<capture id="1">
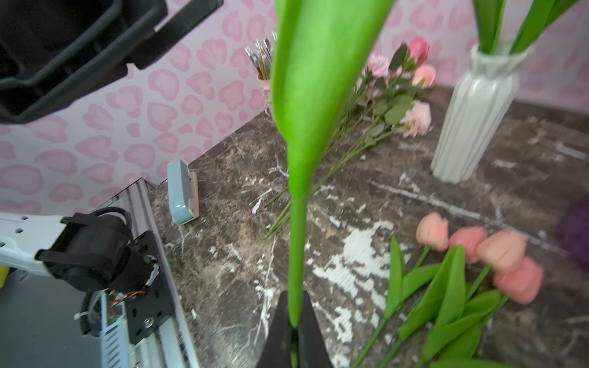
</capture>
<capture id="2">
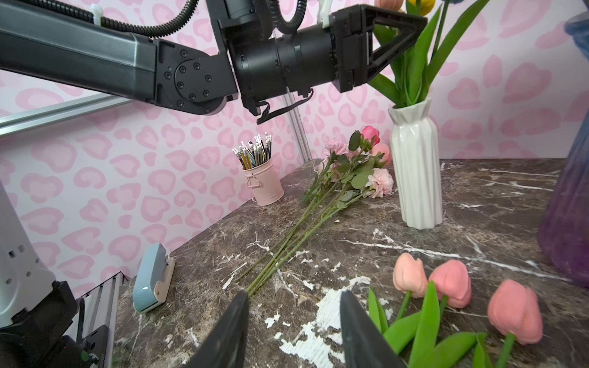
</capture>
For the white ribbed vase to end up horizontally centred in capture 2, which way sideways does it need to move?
left
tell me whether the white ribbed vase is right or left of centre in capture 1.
right
